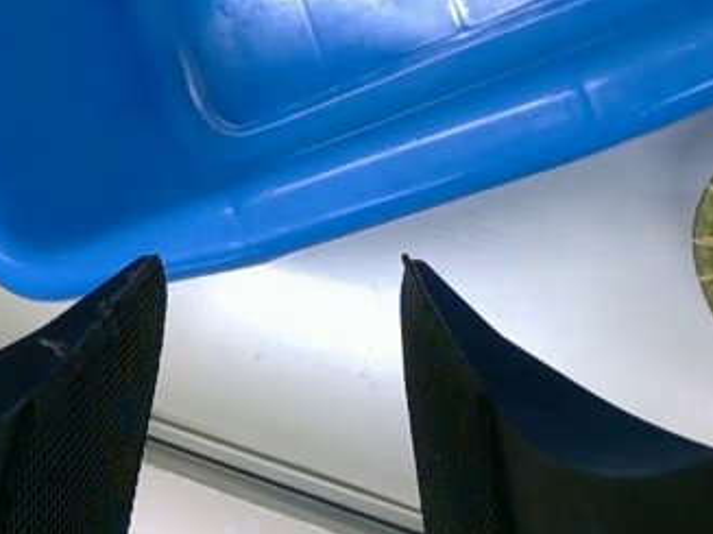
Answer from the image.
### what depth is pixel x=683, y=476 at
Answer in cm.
4.4 cm.

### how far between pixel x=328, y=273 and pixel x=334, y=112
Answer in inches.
3.3 in.

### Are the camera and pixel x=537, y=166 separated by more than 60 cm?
Nope.

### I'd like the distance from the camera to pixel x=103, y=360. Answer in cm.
10.7 cm.

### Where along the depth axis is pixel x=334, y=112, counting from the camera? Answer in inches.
16.0 in.

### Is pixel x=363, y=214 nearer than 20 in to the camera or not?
Yep.

